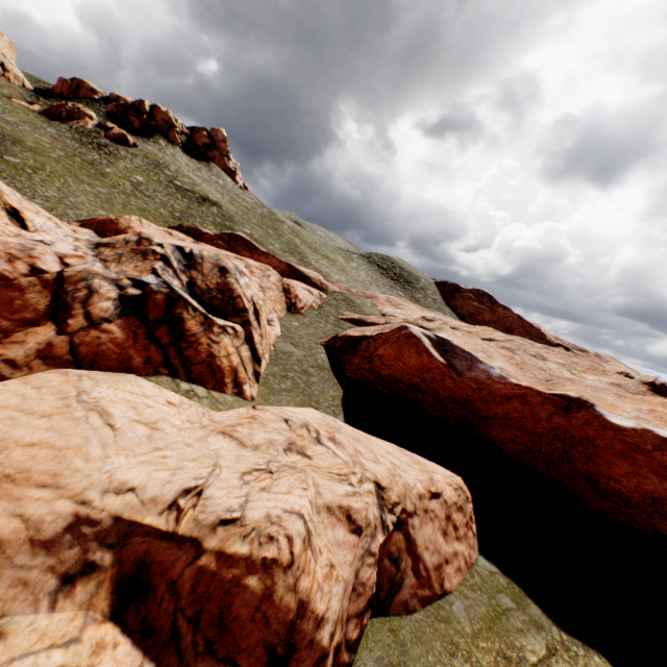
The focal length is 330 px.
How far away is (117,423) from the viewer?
10.4 metres

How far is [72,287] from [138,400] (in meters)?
5.66

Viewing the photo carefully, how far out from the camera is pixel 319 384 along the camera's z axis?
2256 centimetres

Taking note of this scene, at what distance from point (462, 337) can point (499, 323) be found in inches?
1703

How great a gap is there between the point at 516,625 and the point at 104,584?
48.1ft

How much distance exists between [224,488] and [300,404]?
10638 millimetres

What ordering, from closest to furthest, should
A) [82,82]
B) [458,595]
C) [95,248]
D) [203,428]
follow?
[203,428], [458,595], [95,248], [82,82]

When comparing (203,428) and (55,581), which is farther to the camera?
(203,428)

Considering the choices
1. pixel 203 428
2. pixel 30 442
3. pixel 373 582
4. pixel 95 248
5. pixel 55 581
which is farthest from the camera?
pixel 95 248

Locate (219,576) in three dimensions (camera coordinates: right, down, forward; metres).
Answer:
(-2.53, 5.40, 7.41)

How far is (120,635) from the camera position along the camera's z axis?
6.76 m

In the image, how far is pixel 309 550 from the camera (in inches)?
336

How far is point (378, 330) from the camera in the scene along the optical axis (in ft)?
85.9

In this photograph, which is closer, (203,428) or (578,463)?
(203,428)

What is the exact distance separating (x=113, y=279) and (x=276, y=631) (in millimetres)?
14155

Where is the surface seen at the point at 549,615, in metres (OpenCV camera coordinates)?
(9.09, 11.85, 14.02)

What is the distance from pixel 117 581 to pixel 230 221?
44804mm

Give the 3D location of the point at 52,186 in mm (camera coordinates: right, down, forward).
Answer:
(-24134, -12671, 28656)

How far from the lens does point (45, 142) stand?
37594mm

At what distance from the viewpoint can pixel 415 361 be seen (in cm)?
2255

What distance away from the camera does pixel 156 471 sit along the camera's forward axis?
29.9ft

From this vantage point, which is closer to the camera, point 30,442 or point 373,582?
point 30,442

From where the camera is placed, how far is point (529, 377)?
84.3 feet
